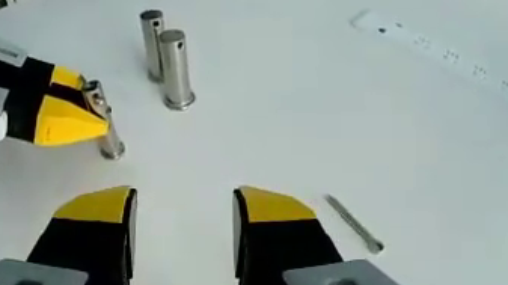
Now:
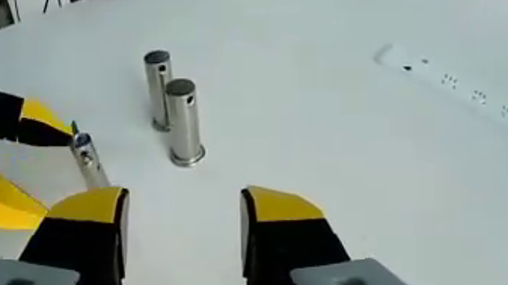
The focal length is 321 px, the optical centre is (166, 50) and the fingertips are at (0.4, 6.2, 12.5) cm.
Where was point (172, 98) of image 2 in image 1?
[165, 46]
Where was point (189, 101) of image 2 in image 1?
[179, 47]
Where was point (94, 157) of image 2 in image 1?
[103, 98]
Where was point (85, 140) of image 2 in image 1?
[94, 85]
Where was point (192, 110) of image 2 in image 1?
[182, 56]
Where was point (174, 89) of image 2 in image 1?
[166, 37]
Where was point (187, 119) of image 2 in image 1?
[178, 65]
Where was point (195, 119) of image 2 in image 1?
[185, 66]
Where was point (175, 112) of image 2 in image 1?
[168, 60]
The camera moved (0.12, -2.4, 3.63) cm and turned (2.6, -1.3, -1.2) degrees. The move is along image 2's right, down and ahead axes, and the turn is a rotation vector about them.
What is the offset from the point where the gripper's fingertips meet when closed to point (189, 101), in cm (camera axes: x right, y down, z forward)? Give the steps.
In image 1: (179, 47)
Lens distortion: small
Corrected for the turn = (179, 47) rotated by (-2.6, 1.3, 1.2) degrees = (186, 62)
Shift in y = 62 - 101 = -39 px
Pixels from centre = 62 - 50 = 12 px
Depth = (focal length * move down - pixels from centre * move ahead) / shift = (321 * (-2.4) - 12 * 3.63) / (-39) = (-770.4 - 43.56) / (-39) = -813.96 / (-39) = 20.9 cm
Right of the camera = (x - centre x) * depth / focal length = (189 - 166) * 20.9 / 321 = 1.5 cm
Down from the camera = (y - centre y) * depth / focal length = (101 - 50) * 20.9 / 321 = 3.3 cm
Offset = (right, down, depth) - fingertips = (1.5, 3.3, 20.9) - (0.4, 6.2, 12.5) = (1.1, -2.9, 8.4) cm
Would closing now pinch that exact spot? no
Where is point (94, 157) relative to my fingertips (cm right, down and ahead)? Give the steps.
In image 1: (103, 98)
Lens distortion: too large to triangulate
Depth by eye ~ 17.1 cm
Right of the camera ~ -4.1 cm
Down from the camera ~ 6.0 cm
Offset = (right, down, depth) - fingertips = (-4.1, 6.0, 17.1) - (0.4, 6.2, 12.5) = (-4.5, -0.2, 4.6) cm
Would closing now pinch that exact spot? no
